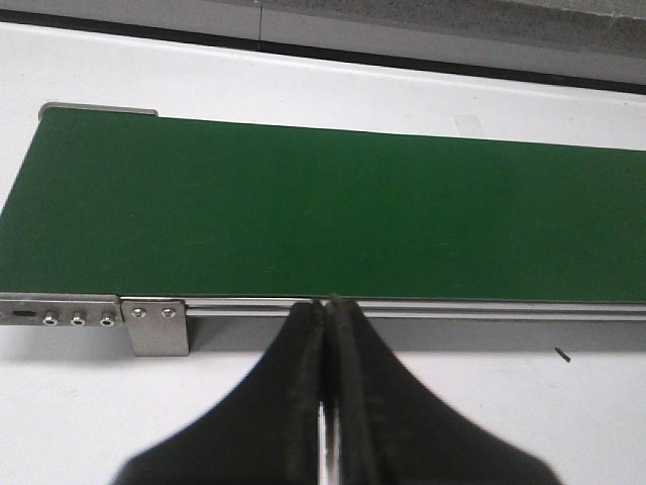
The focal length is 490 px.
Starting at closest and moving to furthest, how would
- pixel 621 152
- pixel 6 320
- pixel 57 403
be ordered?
pixel 6 320 → pixel 57 403 → pixel 621 152

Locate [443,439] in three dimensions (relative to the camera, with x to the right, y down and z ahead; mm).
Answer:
(15, 28, 64)

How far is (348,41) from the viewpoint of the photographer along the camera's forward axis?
0.557 meters

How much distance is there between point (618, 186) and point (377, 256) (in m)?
0.221

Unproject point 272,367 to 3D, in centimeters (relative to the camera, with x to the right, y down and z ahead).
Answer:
(-0.9, 2.5, 8.5)

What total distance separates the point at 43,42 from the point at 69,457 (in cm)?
40.7

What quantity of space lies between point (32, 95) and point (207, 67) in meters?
0.164

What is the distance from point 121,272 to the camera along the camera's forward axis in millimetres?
280

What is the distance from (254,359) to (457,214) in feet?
0.563

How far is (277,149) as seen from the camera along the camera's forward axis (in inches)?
14.29

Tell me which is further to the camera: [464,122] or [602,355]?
[464,122]

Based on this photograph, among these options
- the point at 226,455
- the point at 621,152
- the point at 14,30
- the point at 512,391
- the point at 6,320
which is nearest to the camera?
the point at 226,455

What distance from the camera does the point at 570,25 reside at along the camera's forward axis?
21.00 inches

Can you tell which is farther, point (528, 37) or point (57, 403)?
point (528, 37)

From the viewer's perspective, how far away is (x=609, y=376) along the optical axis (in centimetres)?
36.6

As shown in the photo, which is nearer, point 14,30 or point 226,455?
point 226,455

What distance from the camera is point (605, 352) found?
14.92 inches

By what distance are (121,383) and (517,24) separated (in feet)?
1.657

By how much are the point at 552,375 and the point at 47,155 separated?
38.0 centimetres

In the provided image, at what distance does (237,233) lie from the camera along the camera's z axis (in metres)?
0.310

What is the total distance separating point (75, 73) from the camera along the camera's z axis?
48.0cm

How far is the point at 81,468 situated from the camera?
277 mm

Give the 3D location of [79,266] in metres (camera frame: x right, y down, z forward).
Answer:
(-0.136, 0.026, 0.278)
